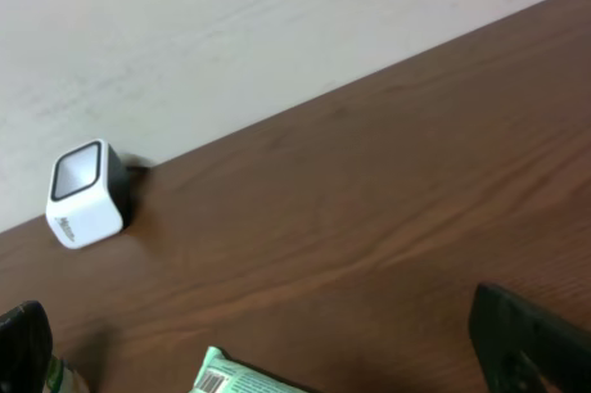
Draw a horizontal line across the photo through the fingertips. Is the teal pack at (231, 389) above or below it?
below
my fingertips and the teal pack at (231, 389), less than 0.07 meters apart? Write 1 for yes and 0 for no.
0
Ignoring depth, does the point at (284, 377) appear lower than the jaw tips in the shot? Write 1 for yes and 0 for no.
1
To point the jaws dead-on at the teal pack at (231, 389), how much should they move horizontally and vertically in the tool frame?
left: 0.011 meters, down: 0.148 meters
